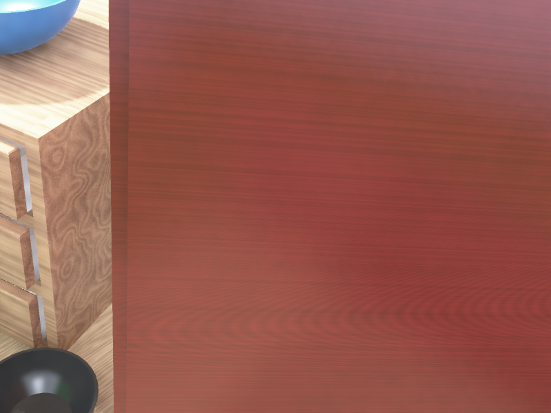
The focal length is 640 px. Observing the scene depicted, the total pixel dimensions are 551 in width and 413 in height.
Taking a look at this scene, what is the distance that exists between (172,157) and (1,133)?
0.256 m

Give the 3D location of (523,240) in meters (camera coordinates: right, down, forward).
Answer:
(0.145, 0.020, 0.373)

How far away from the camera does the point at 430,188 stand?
1.117 ft

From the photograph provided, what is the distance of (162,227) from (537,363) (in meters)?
0.291

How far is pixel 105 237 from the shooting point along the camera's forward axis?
65.1 centimetres

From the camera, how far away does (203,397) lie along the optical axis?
44.0cm

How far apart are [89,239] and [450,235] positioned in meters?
0.381

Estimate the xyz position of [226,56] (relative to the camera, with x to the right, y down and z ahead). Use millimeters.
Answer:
(-22, -66, 280)

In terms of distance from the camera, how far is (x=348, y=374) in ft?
1.443

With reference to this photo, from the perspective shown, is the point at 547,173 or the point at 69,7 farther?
the point at 69,7

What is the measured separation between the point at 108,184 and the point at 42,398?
0.705ft

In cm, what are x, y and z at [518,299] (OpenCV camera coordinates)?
(15.6, 6.0, 40.8)

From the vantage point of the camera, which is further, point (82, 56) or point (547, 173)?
point (82, 56)

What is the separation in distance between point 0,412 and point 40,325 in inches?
3.52

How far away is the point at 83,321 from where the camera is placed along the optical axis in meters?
0.674

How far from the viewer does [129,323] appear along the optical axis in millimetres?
384

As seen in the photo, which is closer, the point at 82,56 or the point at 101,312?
the point at 82,56

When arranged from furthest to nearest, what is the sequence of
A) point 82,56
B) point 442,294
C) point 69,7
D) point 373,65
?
point 82,56 → point 69,7 → point 442,294 → point 373,65

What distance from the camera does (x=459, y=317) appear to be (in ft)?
1.355

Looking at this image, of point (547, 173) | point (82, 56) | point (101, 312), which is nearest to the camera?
point (547, 173)

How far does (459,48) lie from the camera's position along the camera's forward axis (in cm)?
28.9

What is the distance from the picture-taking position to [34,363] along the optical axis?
615 mm

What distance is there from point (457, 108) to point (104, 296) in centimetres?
49.9
